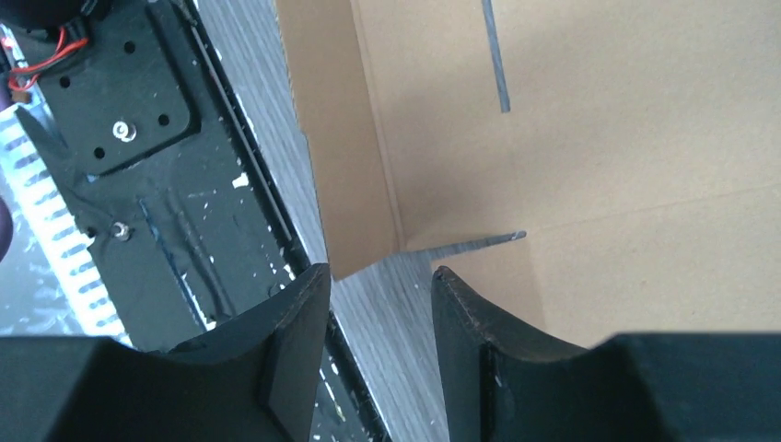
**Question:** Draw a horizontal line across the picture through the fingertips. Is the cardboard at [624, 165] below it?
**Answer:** No.

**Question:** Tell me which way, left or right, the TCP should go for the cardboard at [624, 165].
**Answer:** Right.

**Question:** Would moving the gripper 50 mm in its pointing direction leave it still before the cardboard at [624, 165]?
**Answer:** Yes.

